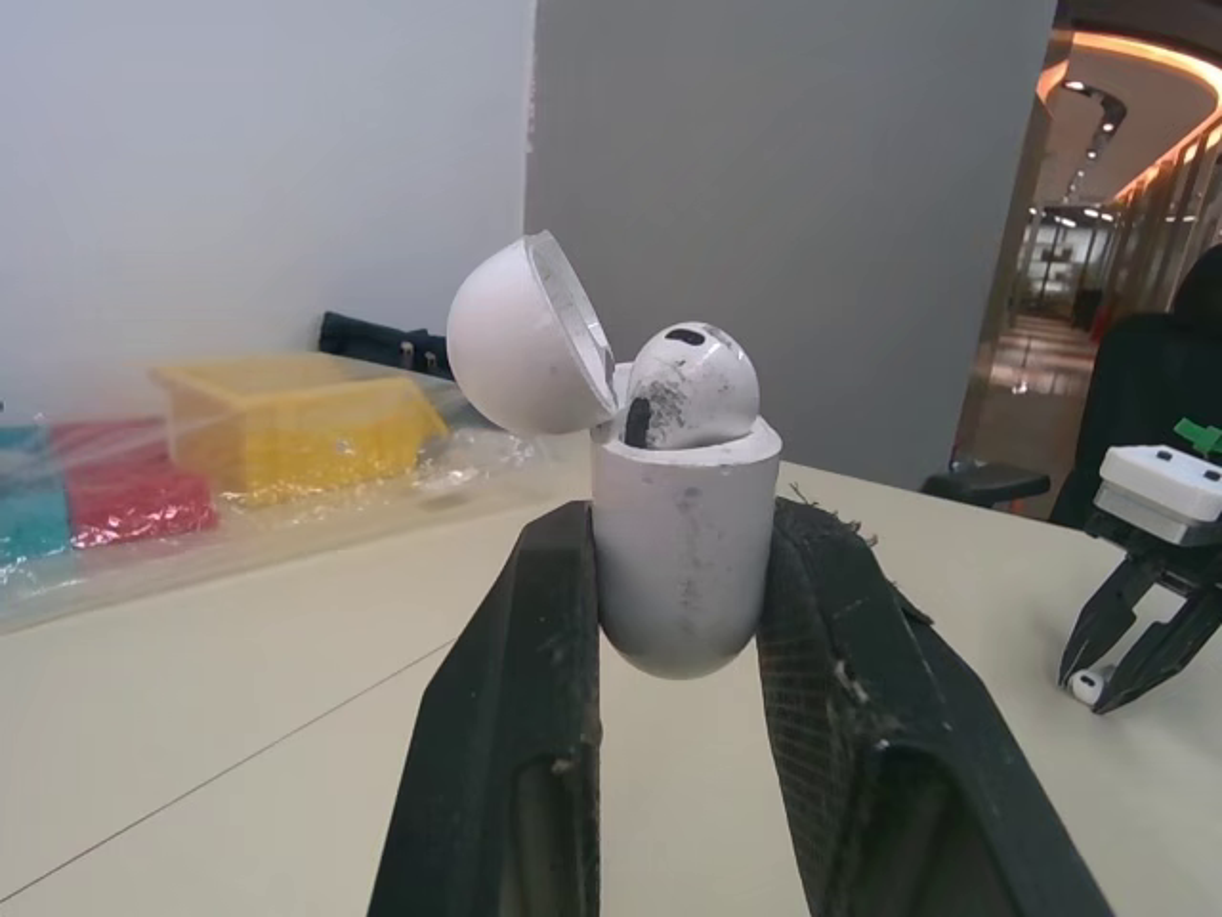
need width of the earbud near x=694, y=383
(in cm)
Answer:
1.4 cm
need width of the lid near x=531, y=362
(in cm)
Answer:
1.6 cm
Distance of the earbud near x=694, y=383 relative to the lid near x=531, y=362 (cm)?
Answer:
1.7 cm
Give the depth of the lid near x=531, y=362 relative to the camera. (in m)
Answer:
0.074 m
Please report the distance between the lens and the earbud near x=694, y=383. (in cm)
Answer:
7.8 cm
